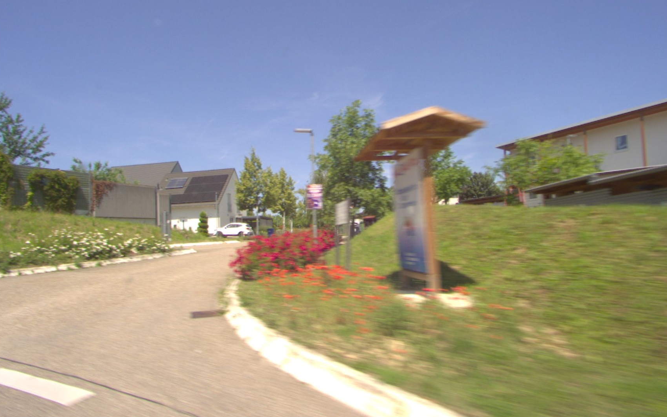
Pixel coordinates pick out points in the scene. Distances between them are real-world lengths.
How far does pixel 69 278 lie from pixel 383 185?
53.2ft

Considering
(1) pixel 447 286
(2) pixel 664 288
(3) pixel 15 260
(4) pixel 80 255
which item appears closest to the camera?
(2) pixel 664 288

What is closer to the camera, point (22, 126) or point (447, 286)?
point (447, 286)

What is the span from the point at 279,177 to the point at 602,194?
3676 cm

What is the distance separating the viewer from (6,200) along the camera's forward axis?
23186 millimetres

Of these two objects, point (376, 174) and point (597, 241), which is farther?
point (376, 174)

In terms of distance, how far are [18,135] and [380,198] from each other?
2621 cm

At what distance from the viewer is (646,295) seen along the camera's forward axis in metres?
4.32

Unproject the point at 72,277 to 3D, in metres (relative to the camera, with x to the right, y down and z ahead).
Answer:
(-6.79, 1.72, 9.72)

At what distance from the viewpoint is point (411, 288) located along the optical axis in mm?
6847

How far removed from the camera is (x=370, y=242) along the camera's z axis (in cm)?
1120

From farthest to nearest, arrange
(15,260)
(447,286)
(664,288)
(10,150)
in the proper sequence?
(10,150)
(15,260)
(447,286)
(664,288)

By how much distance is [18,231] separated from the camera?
66.8ft

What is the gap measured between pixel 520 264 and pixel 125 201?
30081 mm

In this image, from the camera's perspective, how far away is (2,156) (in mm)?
23156

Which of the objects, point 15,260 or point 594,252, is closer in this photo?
point 594,252

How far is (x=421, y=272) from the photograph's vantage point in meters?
5.73

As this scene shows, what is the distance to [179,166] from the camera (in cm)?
5592

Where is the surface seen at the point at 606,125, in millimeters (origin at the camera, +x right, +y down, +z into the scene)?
(21008, -6109, 30600)

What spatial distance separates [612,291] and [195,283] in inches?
319

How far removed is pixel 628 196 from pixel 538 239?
5814mm

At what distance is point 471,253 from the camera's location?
718 cm

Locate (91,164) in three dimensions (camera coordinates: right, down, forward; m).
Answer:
(-20.48, -3.57, 31.98)
